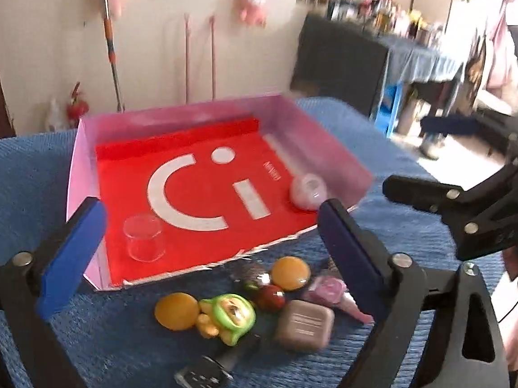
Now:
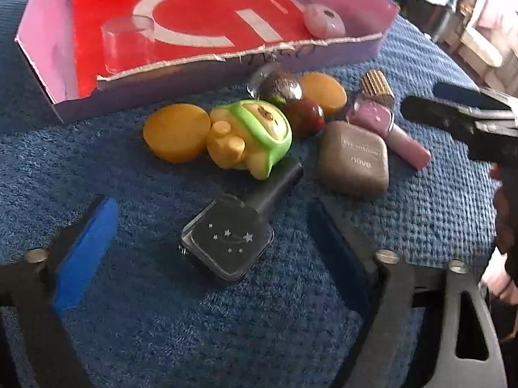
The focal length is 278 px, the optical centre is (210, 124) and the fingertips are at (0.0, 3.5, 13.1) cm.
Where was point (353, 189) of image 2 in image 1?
[296, 349]
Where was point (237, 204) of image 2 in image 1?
[209, 361]
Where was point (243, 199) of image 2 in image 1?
[216, 357]
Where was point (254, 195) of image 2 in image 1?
[225, 354]
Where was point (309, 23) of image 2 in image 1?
[294, 198]
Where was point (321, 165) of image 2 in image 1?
[278, 331]
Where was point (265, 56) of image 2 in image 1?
[242, 259]
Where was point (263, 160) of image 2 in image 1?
[229, 337]
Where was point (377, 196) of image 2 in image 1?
[316, 351]
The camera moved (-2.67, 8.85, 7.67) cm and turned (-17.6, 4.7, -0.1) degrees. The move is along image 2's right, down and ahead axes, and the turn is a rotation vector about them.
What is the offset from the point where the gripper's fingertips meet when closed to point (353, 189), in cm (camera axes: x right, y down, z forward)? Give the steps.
In image 1: (296, 349)
Lens distortion: too large to triangulate
Depth ≈ 14.1 cm
Right of the camera ≈ 8.2 cm
Down from the camera ≈ 3.7 cm
Offset = (right, down, depth) - fingertips = (8.2, 3.7, 14.1) - (0.0, 3.5, 13.1) = (8.2, 0.2, 1.0) cm
Between the fingers? no
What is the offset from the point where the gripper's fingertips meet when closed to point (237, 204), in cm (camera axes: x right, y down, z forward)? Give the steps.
In image 1: (209, 361)
Lens distortion: large, but it mostly cancels out here
Without the rotation = (209, 361) rotated by (17.6, -4.7, 0.1) degrees = (188, 242)
Shift in x = 188 - 237 = -49 px
Pixels from centre = 188 - 210 = -22 px
Depth = (focal length * move right - pixels from centre * move ahead) / shift = (278 * (-2.67) - (-22) * 7.67) / (-49) = (-742.26 - (-168.74)) / (-49) = -573.52 / (-49) = 11.7 cm
Right of the camera = (x - centre x) * depth / focal length = (237 - 210) * 11.7 / 278 = 1.1 cm
Down from the camera = (y - centre y) * depth / focal length = (204 - 124) * 11.7 / 278 = 3.4 cm
Offset = (right, down, depth) - fingertips = (1.1, 3.4, 11.7) - (0.0, 3.5, 13.1) = (1.1, -0.1, -1.4) cm
Between the fingers? yes
